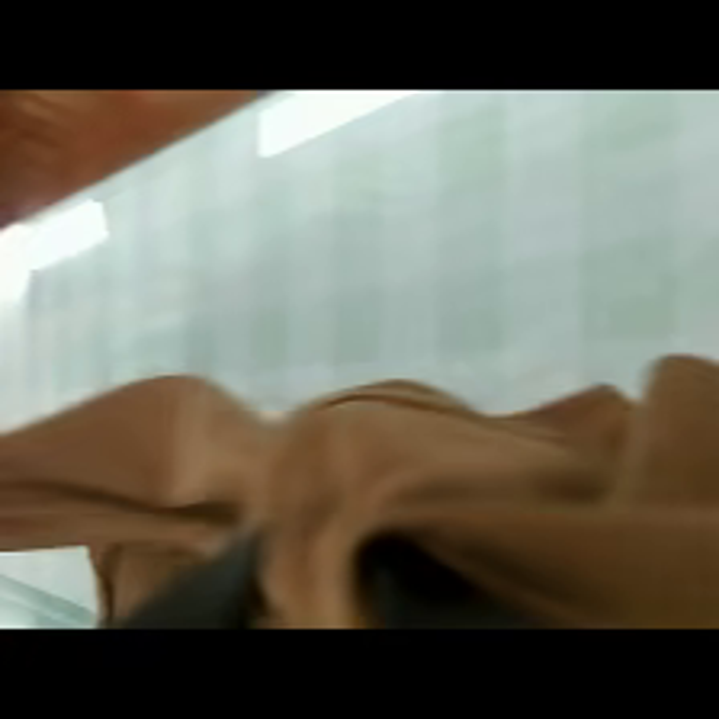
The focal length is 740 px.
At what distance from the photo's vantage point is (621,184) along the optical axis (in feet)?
1.03

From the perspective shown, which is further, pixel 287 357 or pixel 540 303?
pixel 287 357

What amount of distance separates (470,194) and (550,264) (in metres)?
0.06

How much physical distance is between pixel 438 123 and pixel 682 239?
151 millimetres

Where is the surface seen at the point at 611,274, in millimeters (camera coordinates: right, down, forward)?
(127, -53, 312)

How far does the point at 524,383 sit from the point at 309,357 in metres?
0.15

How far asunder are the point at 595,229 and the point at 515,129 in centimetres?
7.1

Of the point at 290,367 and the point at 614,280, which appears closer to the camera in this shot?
the point at 614,280

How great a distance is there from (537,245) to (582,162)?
0.04m

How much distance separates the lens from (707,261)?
285 mm

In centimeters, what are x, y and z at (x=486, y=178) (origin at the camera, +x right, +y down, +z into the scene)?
(8.6, -11.0, 36.5)

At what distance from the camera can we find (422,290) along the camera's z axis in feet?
1.27

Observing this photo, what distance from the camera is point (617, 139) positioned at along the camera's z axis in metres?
0.32

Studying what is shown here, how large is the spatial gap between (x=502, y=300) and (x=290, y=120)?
21.5 centimetres

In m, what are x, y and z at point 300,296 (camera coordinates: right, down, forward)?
(-0.008, -0.064, 0.458)

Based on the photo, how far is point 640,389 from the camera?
11.79 inches

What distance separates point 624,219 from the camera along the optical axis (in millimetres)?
311

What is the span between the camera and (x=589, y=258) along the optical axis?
0.32 meters

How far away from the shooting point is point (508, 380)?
0.34 m

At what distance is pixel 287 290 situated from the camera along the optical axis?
0.47 m
